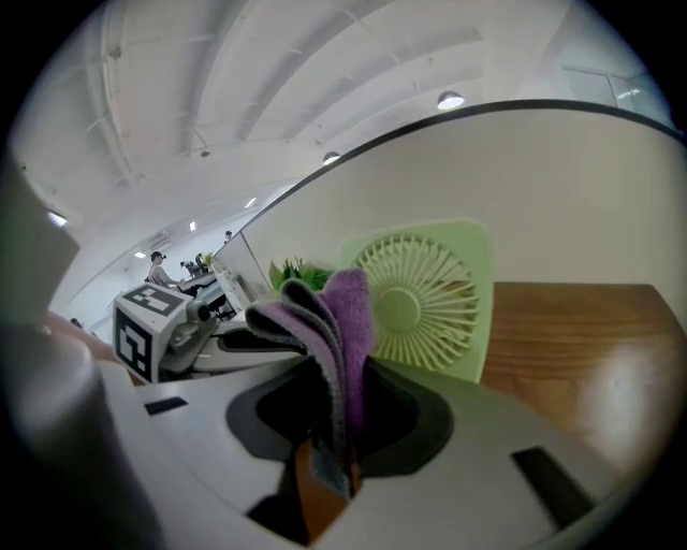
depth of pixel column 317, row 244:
16.7 inches
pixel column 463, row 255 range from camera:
3.6 inches
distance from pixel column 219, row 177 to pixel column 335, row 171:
177.6 inches
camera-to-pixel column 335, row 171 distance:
11.3 inches
